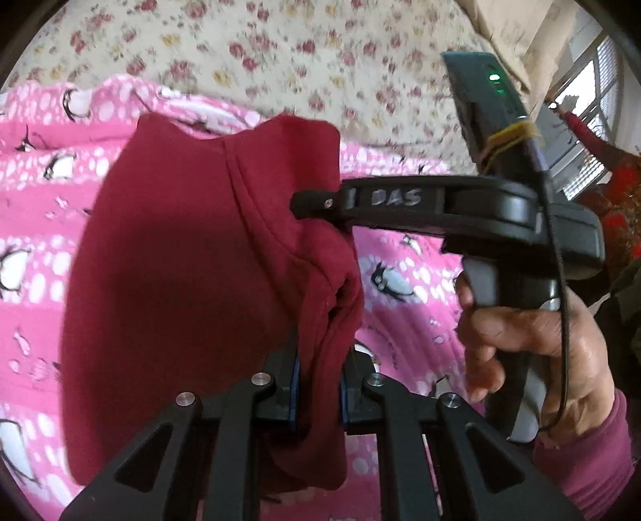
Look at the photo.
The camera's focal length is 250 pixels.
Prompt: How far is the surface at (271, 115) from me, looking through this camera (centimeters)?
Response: Around 26.0 centimeters.

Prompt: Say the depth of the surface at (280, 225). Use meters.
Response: 0.138 meters, roughly.

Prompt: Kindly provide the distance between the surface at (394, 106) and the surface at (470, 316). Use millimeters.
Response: Around 423 millimeters.

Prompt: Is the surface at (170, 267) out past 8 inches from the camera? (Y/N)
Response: N

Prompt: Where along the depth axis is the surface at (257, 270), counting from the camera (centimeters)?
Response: It's 13.5 centimeters away.

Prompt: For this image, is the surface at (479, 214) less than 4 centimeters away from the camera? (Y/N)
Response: N

